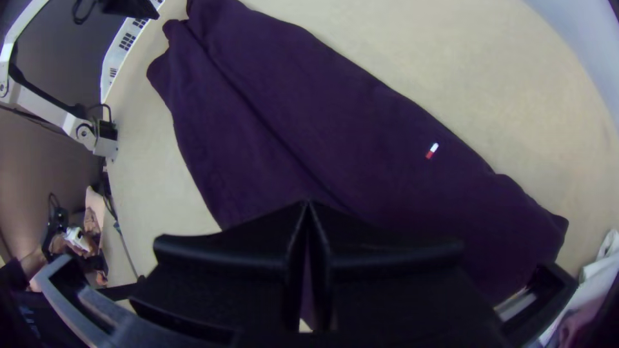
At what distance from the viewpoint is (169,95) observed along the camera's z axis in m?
0.247

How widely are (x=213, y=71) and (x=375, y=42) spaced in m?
0.181

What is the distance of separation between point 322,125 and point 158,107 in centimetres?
29.9

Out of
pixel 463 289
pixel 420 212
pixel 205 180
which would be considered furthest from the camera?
pixel 205 180

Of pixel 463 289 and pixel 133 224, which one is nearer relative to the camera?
pixel 463 289

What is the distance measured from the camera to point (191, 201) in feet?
0.790

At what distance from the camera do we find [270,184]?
181 millimetres

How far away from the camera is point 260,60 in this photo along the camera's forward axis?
215 millimetres

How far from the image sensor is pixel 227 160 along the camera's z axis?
7.82 inches

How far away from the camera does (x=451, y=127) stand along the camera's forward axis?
0.501 feet

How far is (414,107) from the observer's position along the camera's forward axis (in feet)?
0.488

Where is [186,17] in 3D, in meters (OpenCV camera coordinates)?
(-0.245, -0.259, 0.332)

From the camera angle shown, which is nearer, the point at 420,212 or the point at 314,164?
the point at 420,212

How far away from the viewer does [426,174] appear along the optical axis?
13.0cm

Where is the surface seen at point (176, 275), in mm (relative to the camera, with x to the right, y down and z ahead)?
(-28, 27, 34)

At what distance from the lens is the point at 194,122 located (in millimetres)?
216

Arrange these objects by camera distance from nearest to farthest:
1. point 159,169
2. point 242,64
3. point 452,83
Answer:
1. point 452,83
2. point 242,64
3. point 159,169

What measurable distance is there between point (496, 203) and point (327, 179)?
125 millimetres

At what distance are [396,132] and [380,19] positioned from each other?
0.419 ft

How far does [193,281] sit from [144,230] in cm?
37.6

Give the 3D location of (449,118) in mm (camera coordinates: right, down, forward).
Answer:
(114, -24, 155)

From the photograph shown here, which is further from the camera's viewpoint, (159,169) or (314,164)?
(159,169)

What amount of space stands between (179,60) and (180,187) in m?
0.169
